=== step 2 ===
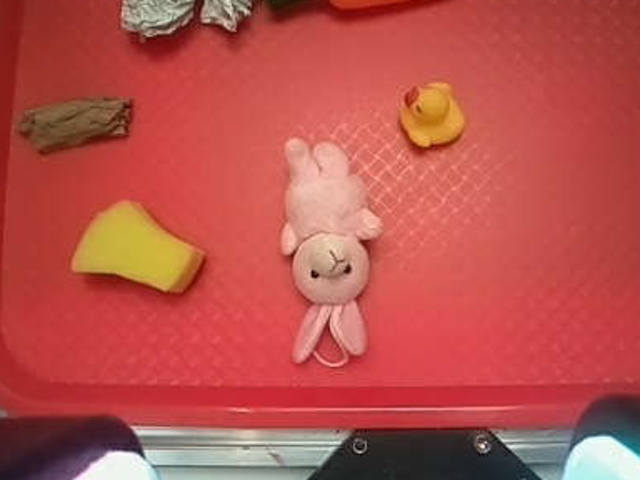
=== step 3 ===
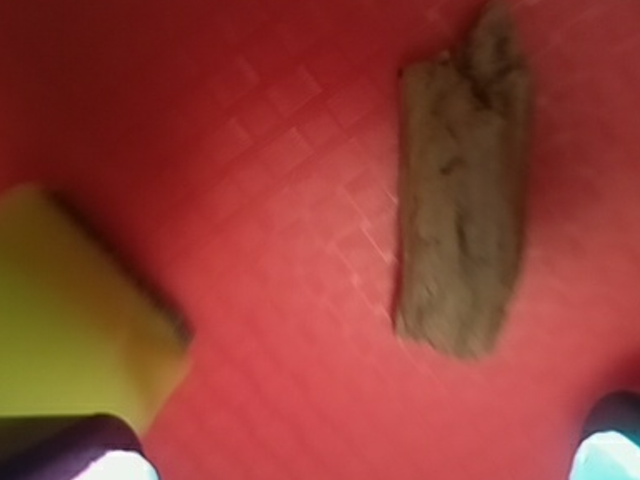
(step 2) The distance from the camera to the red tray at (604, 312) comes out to 0.276 m.
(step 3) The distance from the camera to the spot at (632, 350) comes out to 0.114 m.
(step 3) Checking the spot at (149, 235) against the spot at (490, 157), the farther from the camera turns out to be the spot at (149, 235).
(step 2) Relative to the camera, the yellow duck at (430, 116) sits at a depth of 0.274 m.
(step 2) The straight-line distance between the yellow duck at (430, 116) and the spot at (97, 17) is 0.200 m.
